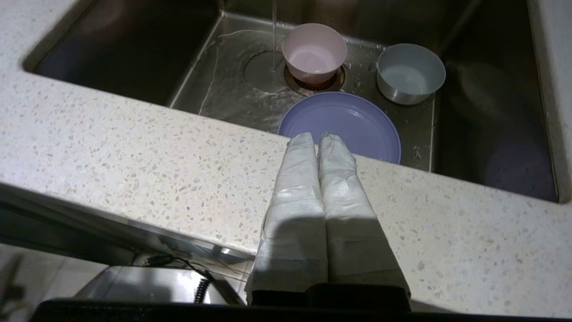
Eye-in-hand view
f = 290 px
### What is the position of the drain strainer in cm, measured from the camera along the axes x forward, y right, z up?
(56.7, 8.9, 15.1)

